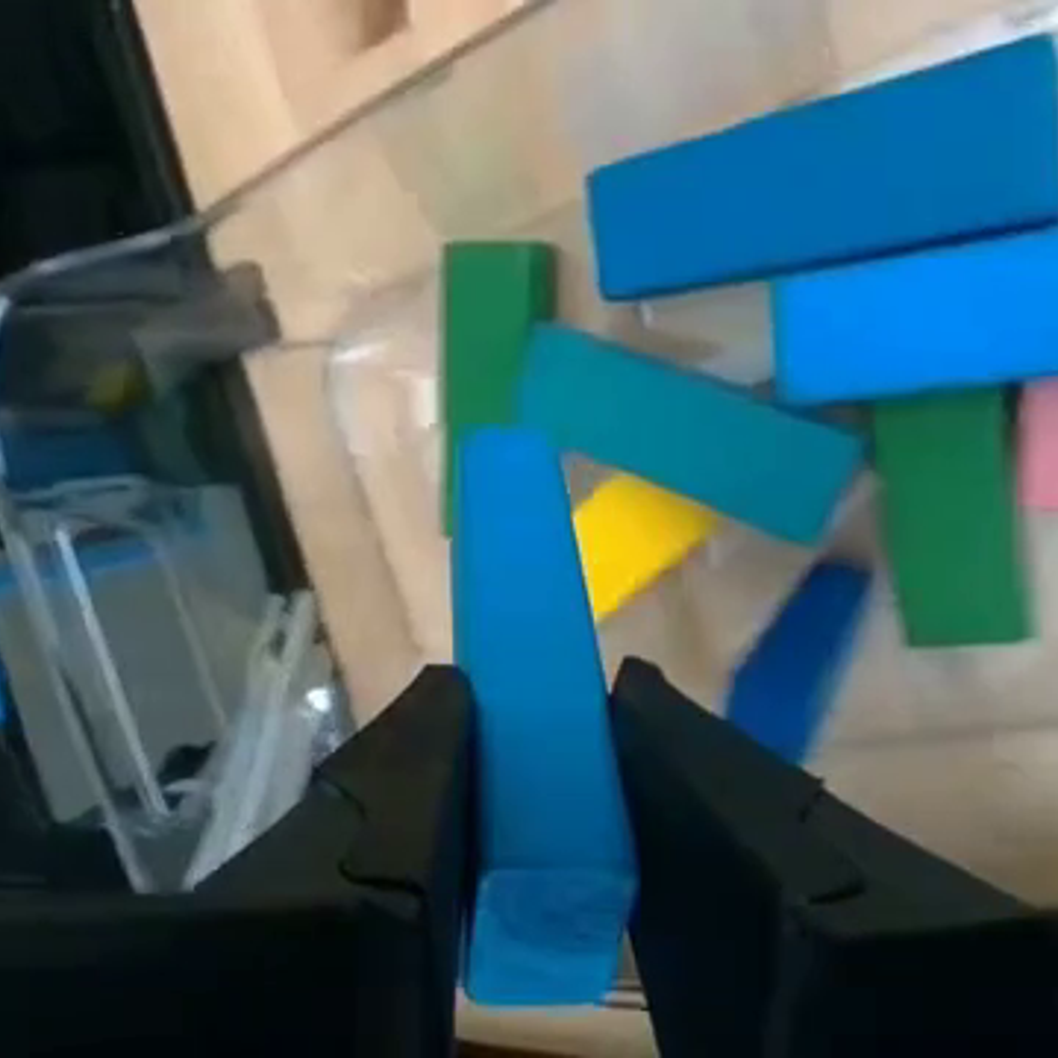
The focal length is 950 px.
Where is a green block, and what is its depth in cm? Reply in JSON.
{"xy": [938, 436], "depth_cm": 18.7}
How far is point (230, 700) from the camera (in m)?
0.296
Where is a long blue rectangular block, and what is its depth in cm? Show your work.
Location: (912, 163)
Edges: (816, 104), (847, 260)
Apparent size = √((847 - 816)² + (260 - 104)²) = 159 px
Physical size ≈ 3.0 cm
Depth = focal length · physical size / apparent size = 950 · 3.0 / 159 = 17.9 cm
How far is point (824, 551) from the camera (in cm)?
22.4
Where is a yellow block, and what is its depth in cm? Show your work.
Location: (639, 527)
Edges: (594, 491), (660, 573)
Apparent size = √((660 - 594)² + (573 - 491)²) = 105 px
Physical size ≈ 2.5 cm
Depth = focal length · physical size / apparent size = 950 · 2.5 / 105 = 22.6 cm
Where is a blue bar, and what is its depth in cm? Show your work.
Location: (659, 421)
Edges: (526, 366), (838, 496)
Apparent size = √((838 - 526)² + (496 - 366)²) = 338 px
Physical size ≈ 7.8 cm
Depth = focal length · physical size / apparent size = 950 · 7.8 / 338 = 21.9 cm
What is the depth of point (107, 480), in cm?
24.9
